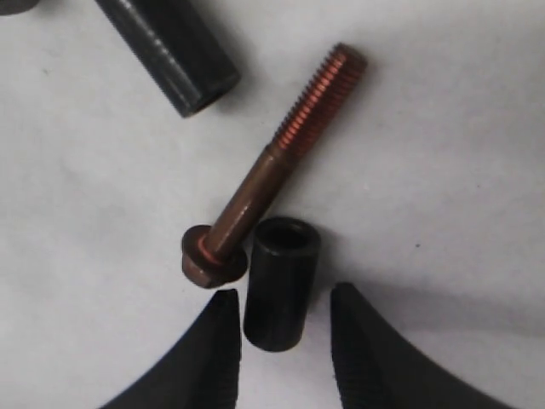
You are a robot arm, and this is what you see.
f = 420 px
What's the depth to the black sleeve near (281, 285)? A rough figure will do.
0.10 metres
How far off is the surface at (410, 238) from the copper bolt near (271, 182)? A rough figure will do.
0.04 metres
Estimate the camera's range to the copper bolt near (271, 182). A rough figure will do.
0.10 metres
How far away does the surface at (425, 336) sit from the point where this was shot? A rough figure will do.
0.11 metres
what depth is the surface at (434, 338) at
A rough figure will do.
0.11 metres
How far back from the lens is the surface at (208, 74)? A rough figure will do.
0.09 metres
